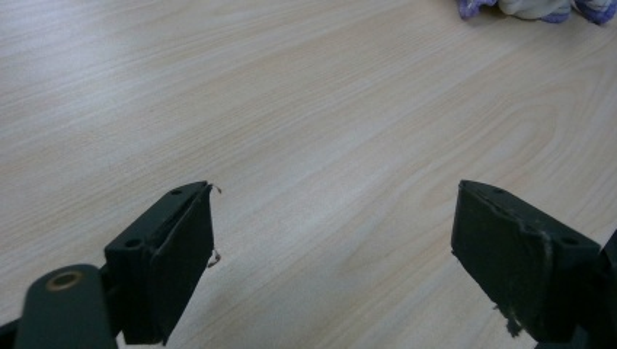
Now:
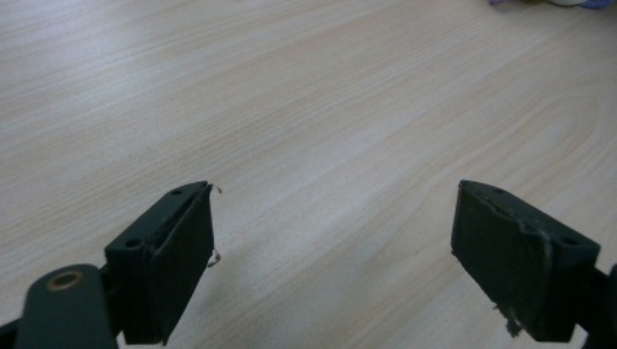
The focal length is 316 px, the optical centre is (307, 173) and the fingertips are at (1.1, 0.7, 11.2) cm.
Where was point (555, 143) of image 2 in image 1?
[518, 148]
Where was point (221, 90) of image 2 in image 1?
[201, 101]
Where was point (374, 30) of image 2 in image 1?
[349, 42]
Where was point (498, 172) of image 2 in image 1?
[466, 175]
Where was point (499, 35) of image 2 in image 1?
[468, 47]
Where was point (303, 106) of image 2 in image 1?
[280, 116]
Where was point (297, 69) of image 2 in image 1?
[275, 80]
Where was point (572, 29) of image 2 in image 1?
[535, 42]
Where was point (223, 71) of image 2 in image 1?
[202, 83]
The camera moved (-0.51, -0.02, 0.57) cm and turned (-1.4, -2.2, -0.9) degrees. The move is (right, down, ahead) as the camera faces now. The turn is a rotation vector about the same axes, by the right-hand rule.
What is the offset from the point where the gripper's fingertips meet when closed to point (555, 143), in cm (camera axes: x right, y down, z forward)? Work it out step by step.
Match in image 1: (518, 148)
Lens distortion: small
With the camera's turn undone = (518, 148) rotated by (1.4, 2.2, 0.9) degrees = (537, 143)
Parallax in x = 537 - 555 = -18 px
Pixels from centre = 537 - 307 = 230 px
Depth = (focal length × move right - pixels from centre × move ahead) / parallax = (316 × (-0.51) - 230 × 0.57) / (-18) = (-161.16 - 131.1) / (-18) = -292.26 / (-18) = 16.2 cm
Right of the camera ≈ 12.9 cm
Down from the camera ≈ -1.6 cm
Offset = (right, down, depth) - fingertips = (12.9, -1.6, 16.2) - (1.1, 0.7, 11.2) = (11.8, -2.3, 5.0) cm
Between the fingers? no
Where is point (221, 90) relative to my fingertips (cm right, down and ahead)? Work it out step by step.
Match in image 1: (201, 101)
Lens distortion: small
With the camera's turn undone = (201, 101) rotated by (1.4, 2.2, 0.9) degrees = (215, 92)
Parallax in x = 215 - 221 = -6 px, too small to triangulate
Depth ≈ 15.4 cm
Right of the camera = (x - centre x) × depth / focal length = (221 - 307) × 15.4 / 316 = -4.2 cm
Down from the camera = (y - centre y) × depth / focal length = (90 - 173) × 15.4 / 316 = -4.0 cm
Offset = (right, down, depth) - fingertips = (-4.2, -4.0, 15.4) - (1.1, 0.7, 11.2) = (-5.3, -4.7, 4.2) cm
Between the fingers? no
